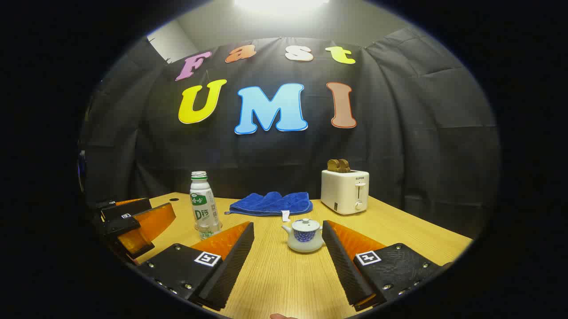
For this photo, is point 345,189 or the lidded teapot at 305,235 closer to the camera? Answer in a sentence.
Looking at point 345,189 and the lidded teapot at 305,235, the camera sits closer to the lidded teapot at 305,235.
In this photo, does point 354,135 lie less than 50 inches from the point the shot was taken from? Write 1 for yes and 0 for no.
1
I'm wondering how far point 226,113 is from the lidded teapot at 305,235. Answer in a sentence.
The distance separating the lidded teapot at 305,235 and point 226,113 is roughly 28.9 inches.
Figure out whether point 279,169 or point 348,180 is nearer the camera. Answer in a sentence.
Looking at point 348,180 and point 279,169, the camera sits closer to point 348,180.
